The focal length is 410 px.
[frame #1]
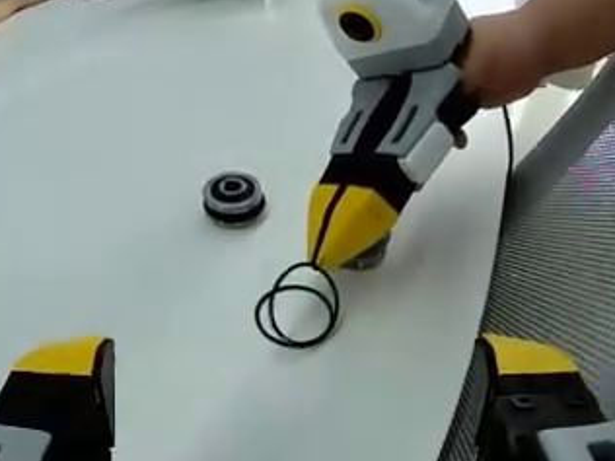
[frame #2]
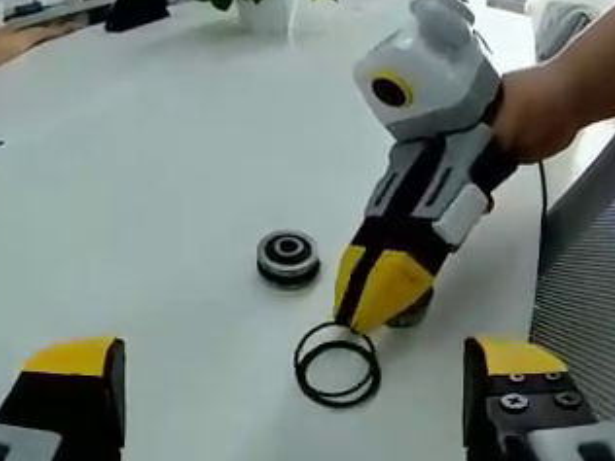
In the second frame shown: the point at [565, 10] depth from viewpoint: 71 cm.
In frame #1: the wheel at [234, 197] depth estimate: 28 cm.
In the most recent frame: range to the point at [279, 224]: 33 cm.
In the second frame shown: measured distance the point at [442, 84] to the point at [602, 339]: 19 cm.
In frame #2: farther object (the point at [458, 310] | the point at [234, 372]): The point at [458, 310].
